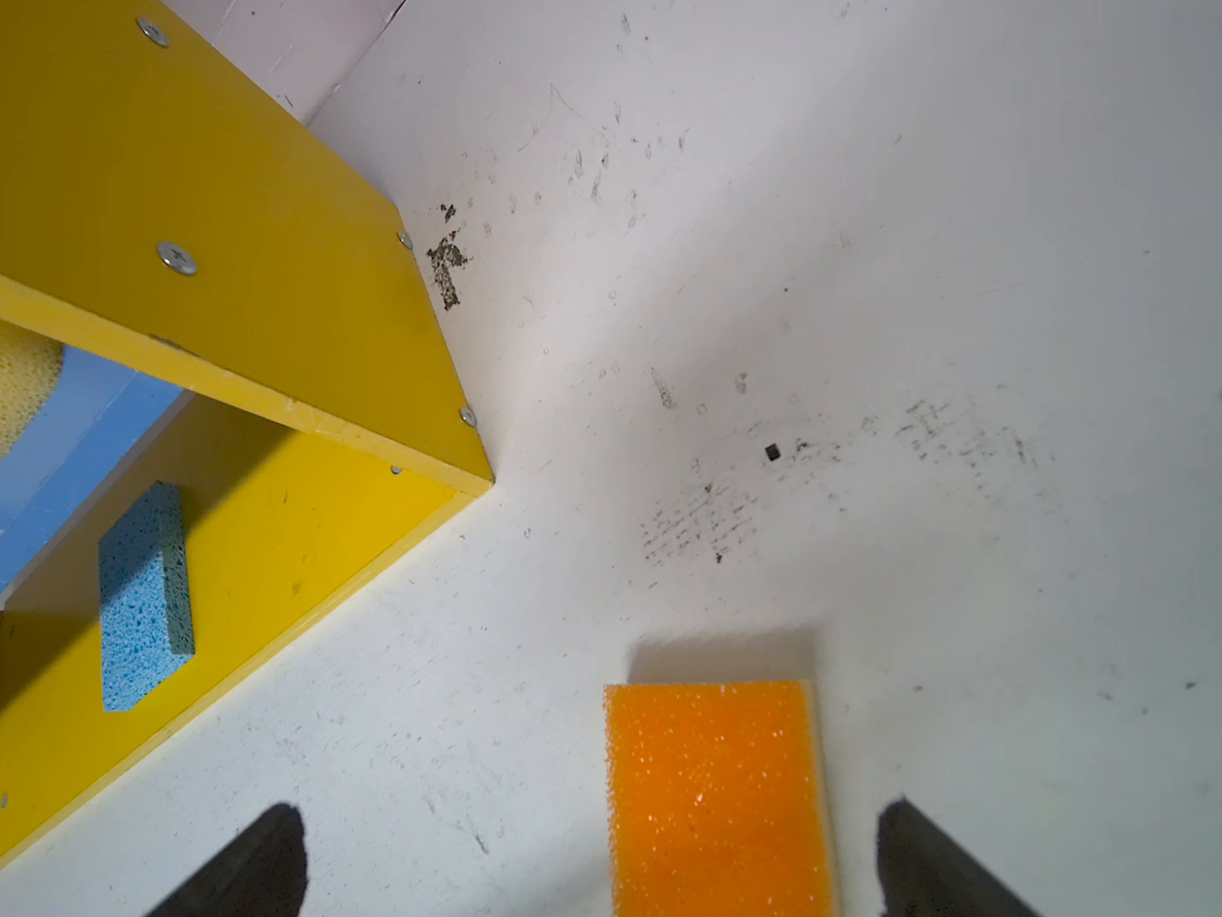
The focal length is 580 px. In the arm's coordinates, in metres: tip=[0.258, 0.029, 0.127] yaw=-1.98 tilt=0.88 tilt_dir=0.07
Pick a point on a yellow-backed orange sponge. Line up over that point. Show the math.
Yellow-backed orange sponge: at (719, 842)
Going straight down, the gripper lands at: (749, 767)
Error right in the picture ≈ -0.011 m
Error up in the picture ≈ -0.021 m
Picture right, in the arm's axes = (cos(yaw), sin(yaw)) = (cos(-1.98), sin(-1.98)) = (-0.398, -0.917)
Picture up, in the arm's axes = (-sin(yaw), cos(yaw)) = (0.917, -0.398)
Move = error right · picture right + error up · picture up = -0.011 · (-0.398, -0.917) + (-0.021) · (0.917, -0.398) = (-0.015, 0.018) m
New position = tip + move = (0.258, 0.029) + (-0.015, 0.018) = (0.243, 0.047) m
Distance to move = √((-0.015)² + 0.018²) = 0.023 m
Lined up to begin with (within 0.02 m)? 0.023 ≥ 0.02, so no
